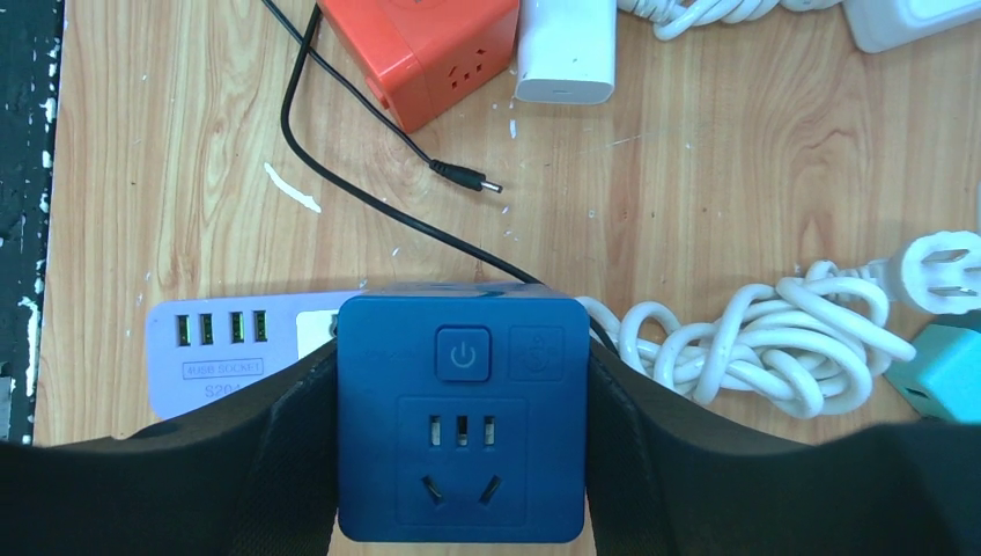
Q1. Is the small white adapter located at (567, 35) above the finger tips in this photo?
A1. yes

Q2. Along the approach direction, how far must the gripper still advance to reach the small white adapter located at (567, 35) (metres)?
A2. 0.128 metres

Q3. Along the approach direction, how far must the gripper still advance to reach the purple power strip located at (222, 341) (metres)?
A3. 0.027 metres

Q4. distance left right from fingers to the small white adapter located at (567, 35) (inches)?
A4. 1.5 inches to the right

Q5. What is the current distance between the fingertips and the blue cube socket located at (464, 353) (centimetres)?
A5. 4.3 centimetres

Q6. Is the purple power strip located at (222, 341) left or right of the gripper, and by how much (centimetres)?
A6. 10.0 centimetres to the left

